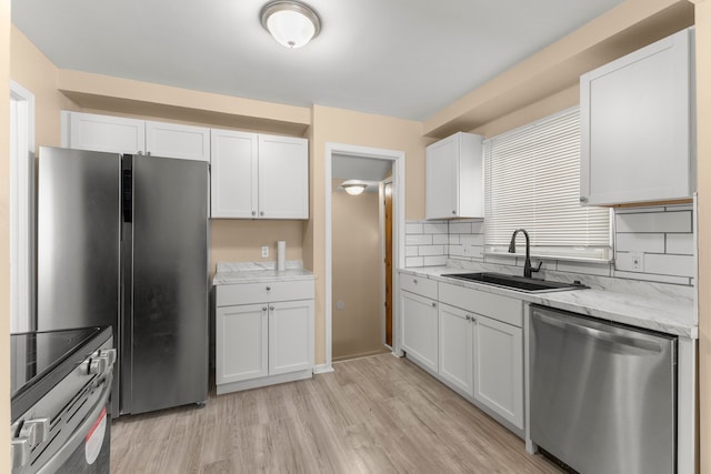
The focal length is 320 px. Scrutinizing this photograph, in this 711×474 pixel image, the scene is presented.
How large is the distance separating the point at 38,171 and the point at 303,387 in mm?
2386

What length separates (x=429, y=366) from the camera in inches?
109

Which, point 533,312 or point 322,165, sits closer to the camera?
point 533,312

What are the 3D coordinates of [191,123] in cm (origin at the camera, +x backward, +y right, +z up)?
(-294, -151, 105)

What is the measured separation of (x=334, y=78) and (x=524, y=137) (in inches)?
63.5

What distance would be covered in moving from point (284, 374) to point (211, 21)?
2.57m

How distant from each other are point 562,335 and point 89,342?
2008mm

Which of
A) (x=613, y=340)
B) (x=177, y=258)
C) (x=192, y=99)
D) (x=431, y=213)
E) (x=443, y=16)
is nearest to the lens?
(x=613, y=340)

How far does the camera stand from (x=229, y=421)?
216 cm

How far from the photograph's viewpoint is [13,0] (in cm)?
166

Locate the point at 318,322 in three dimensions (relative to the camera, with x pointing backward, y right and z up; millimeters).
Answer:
(-2961, -346, -796)

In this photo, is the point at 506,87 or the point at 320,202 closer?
the point at 506,87

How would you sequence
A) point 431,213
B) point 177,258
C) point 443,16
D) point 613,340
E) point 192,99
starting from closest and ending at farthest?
point 613,340, point 443,16, point 177,258, point 192,99, point 431,213

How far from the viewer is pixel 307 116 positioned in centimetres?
302

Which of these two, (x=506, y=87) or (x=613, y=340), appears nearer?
(x=613, y=340)

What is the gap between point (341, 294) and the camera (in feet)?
16.6

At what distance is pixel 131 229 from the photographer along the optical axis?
2.13 meters

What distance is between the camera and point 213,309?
9.42 feet

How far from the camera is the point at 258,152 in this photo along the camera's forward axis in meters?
2.85

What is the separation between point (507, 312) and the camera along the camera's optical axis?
197 centimetres

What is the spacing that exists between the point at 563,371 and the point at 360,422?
4.23 feet

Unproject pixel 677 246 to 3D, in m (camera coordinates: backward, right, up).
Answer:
(-1.68, 1.69, -0.05)

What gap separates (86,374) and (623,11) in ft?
9.02
